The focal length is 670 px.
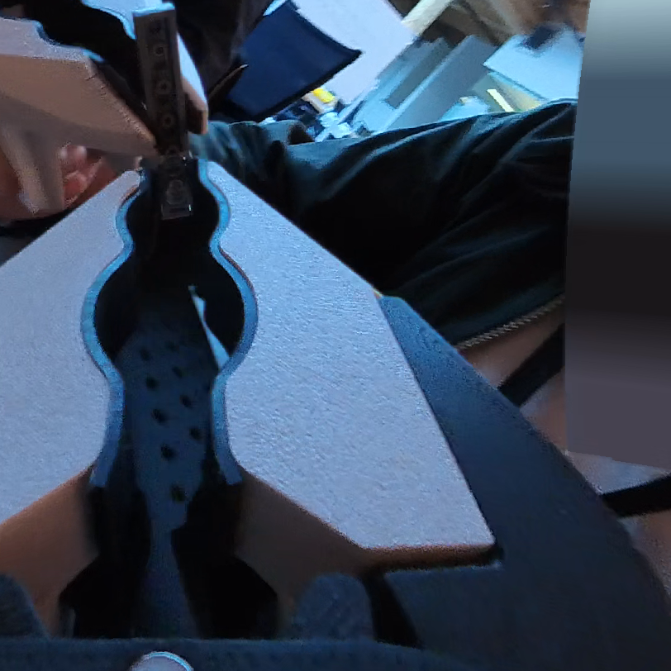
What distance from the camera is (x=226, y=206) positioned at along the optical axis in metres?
0.113

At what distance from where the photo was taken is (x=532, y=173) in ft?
1.372

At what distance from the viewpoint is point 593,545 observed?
76 mm

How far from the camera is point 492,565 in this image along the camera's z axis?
0.072 m
